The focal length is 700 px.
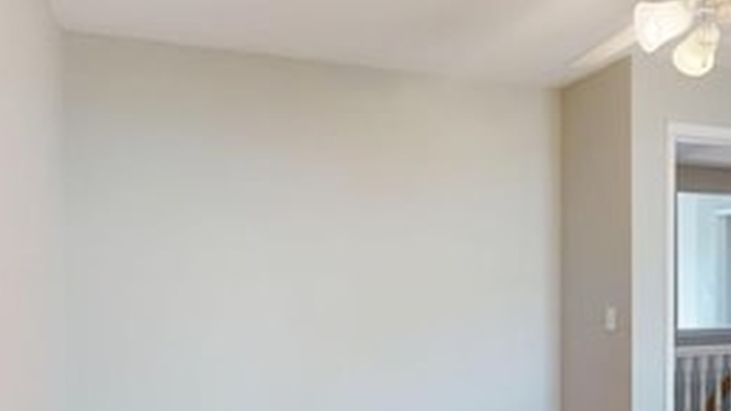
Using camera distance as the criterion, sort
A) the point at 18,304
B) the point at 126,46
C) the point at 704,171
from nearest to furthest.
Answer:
the point at 18,304, the point at 126,46, the point at 704,171

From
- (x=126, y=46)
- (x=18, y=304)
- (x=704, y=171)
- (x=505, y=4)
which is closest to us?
(x=18, y=304)

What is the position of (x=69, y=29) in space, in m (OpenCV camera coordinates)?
(-1.22, -0.72, 3.18)

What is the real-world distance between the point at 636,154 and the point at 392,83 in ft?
4.07

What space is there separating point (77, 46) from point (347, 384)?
1918 mm

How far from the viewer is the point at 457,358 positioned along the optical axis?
3.57 m

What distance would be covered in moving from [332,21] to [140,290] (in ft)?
4.69

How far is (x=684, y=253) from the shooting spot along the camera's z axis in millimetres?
6589

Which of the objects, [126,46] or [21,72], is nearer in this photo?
[21,72]

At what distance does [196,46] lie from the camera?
3.33 m

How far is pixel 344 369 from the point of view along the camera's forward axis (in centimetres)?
339

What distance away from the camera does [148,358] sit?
10.3 feet

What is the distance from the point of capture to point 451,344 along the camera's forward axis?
11.7ft

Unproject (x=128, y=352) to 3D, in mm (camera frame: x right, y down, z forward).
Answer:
(-1021, 662, 3125)

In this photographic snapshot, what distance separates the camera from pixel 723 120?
3.40 m

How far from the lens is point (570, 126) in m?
3.75

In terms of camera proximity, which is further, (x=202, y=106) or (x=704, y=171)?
(x=704, y=171)

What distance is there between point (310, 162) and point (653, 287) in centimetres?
174

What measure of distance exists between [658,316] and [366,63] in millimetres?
1858

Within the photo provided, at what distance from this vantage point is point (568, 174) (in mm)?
3747

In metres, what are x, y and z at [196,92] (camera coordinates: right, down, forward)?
(-0.74, -0.49, 3.32)

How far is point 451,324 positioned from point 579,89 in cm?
141
